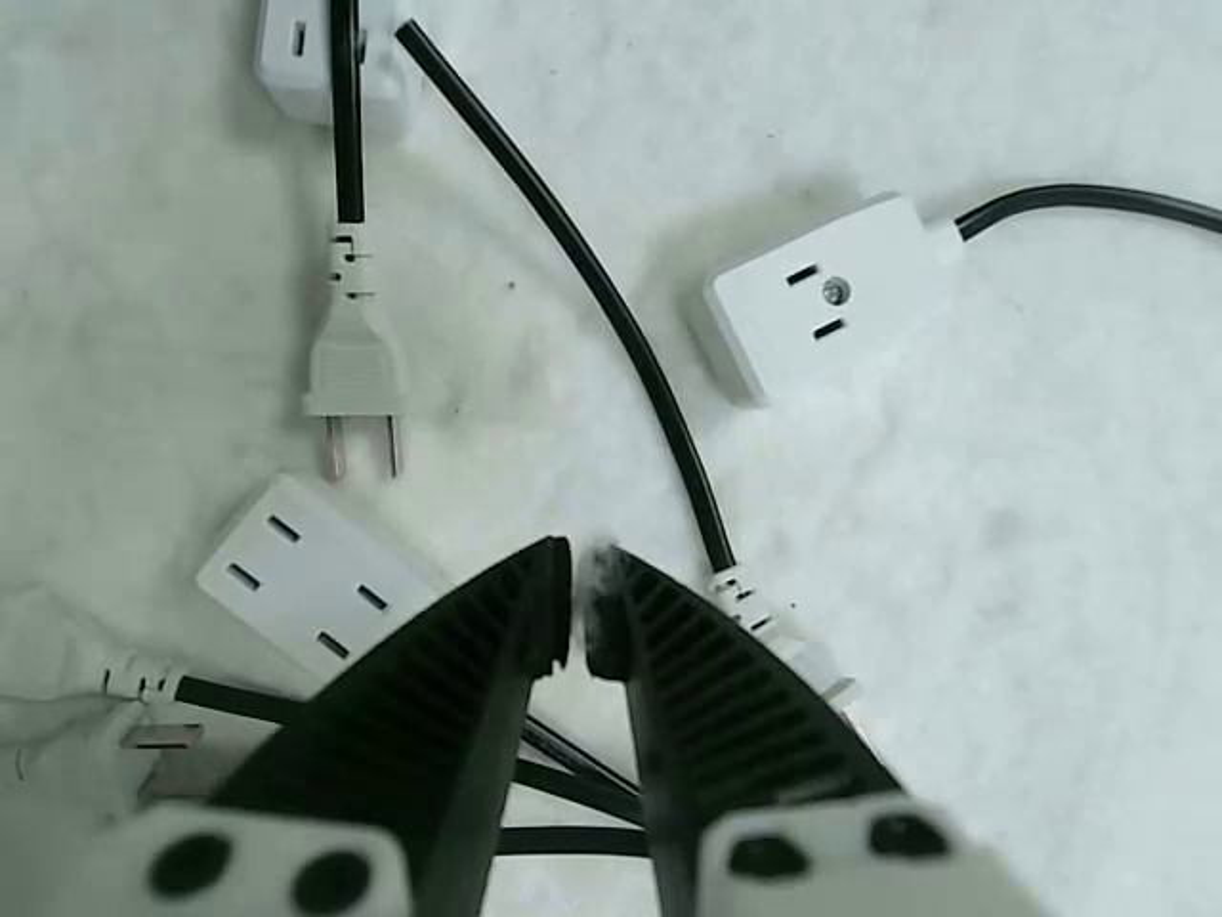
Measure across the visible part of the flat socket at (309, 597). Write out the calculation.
Real span ≈ 2.9 cm
Opposite edges: (273, 646), (367, 523)
Span in pixels = √((367 − 273)² + (646 − 523)²) = 155 px
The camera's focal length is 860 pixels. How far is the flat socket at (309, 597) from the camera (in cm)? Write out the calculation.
Distance from the camera = focal length × real span ÷ span in pixels = 860 × 2.9 ÷ 155 = 16.1 cm
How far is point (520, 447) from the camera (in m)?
0.188
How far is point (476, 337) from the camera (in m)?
0.188
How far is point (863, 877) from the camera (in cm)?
7.2
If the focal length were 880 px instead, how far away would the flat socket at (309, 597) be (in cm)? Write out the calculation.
Distance from the camera = focal length × real span ÷ span in pixels = 880 × 2.9 ÷ 155 = 16.5 cm
